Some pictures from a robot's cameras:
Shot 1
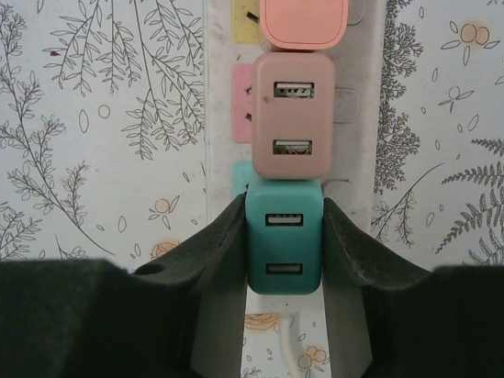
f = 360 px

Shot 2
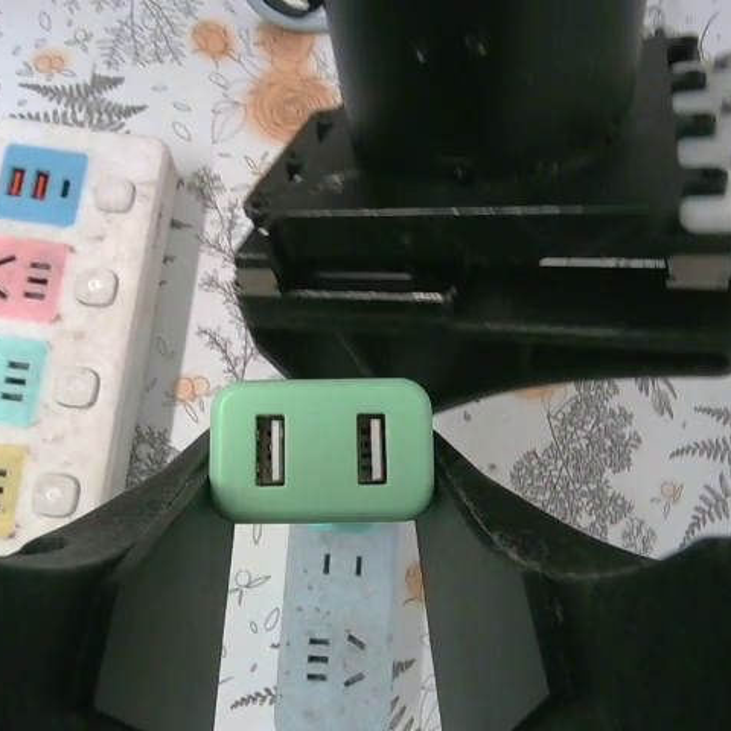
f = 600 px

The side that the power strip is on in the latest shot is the left.
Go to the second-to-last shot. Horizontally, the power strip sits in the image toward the right.
